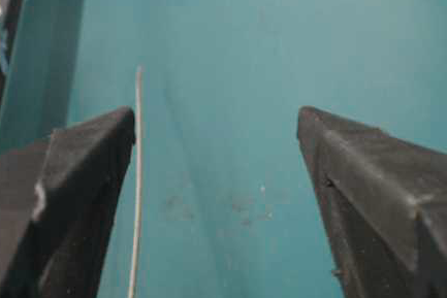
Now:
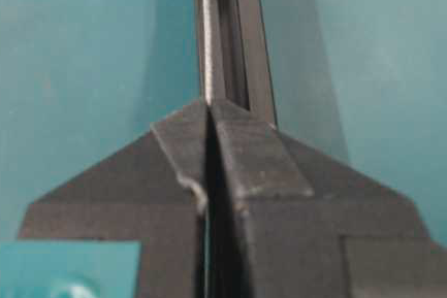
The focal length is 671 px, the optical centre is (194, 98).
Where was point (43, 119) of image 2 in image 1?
out of view
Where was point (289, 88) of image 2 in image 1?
hidden
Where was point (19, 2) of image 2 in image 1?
out of view
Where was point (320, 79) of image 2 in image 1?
hidden
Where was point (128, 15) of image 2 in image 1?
out of view
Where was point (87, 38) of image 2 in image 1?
out of view
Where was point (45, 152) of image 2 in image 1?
out of view
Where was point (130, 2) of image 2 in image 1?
out of view
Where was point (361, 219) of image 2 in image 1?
on the gripper
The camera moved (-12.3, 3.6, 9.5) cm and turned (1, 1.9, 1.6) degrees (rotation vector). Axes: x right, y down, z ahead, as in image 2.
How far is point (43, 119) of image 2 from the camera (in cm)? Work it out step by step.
Match in image 1: out of view, so can't triangulate
Depth ≈ 22.7 cm
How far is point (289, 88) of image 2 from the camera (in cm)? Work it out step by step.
Match in image 1: hidden, so can't triangulate
Depth ≈ 23.3 cm
